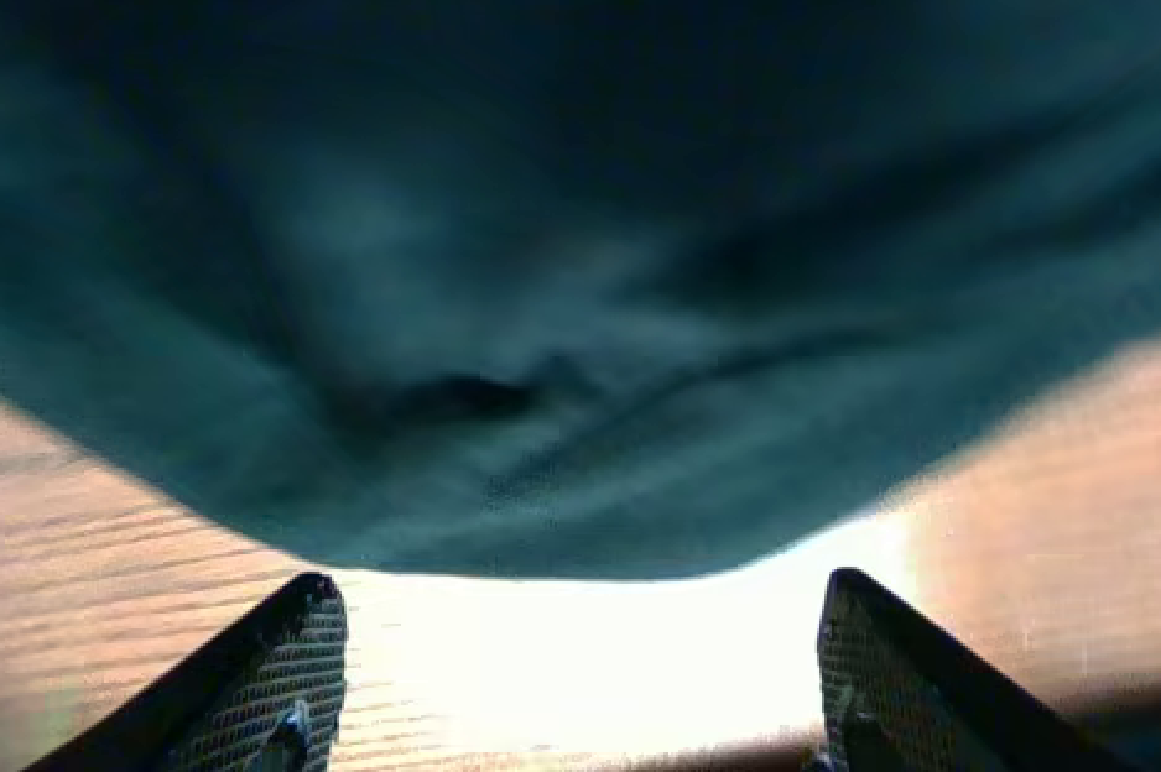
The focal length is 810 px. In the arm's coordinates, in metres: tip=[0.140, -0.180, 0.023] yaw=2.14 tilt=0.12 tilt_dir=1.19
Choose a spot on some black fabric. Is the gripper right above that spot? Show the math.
Black fabric: at (523, 218)
Going straight down, the gripper lands at: (546, 442)
Gap right in the picture: about -0.002 m
Gap up in the picture: about 0.036 m
Picture right, in the arm's axes = (cos(yaw), sin(yaw)) = (cos(2.14), sin(2.14)) = (-0.539, 0.842)
Picture up, in the arm's axes = (-sin(yaw), cos(yaw)) = (-0.842, -0.539)
Move = gap right * picture right + gap up * picture up = -0.002 * (-0.539, 0.842) + 0.036 * (-0.842, -0.539) = (-0.029, -0.021) m
Goal = tip + move = (0.140, -0.180) + (-0.029, -0.021) = (0.111, -0.201) m
Distance to move = sqrt((-0.029)^2 + (-0.021)^2) = 0.036 m
Lined up (within 0.02 m)? 0.036 >= 0.02, so no
